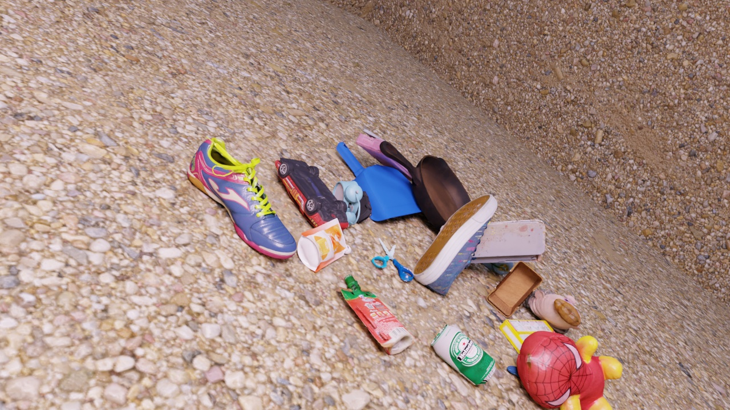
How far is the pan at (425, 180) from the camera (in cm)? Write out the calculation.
Endpoints: (383, 141), (440, 227)
Physical span ≈ 24.4 cm
Span in the image = √((440 − 383)² + (227 − 141)²) = 103 px
Focal length ≈ 520 px
Depth = focal length × physical span / span in the image = 520 × 24.4 / 103 = 123.2 cm
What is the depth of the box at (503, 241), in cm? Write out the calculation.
Endpoints: (476, 247), (545, 245)
Physical span ≈ 14.9 cm
Span in the image = √((545 − 476)² + (247 − 245)²) = 69 px
Depth = focal length × physical span / span in the image = 520 × 14.9 / 69 = 112.3 cm
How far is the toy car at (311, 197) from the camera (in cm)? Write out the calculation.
Endpoints: (287, 158), (342, 228)
Physical span ≈ 16.9 cm
Span in the image = √((342 − 287)² + (228 − 158)²) = 89 px
Depth = focal length × physical span / span in the image = 520 × 16.9 / 89 = 98.7 cm
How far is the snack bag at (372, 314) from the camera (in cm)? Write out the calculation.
Endpoints: (344, 278), (405, 349)
Physical span ≈ 14.6 cm
Span in the image = √((405 − 344)² + (349 − 278)²) = 94 px
Depth = focal length × physical span / span in the image = 520 × 14.6 / 94 = 80.8 cm
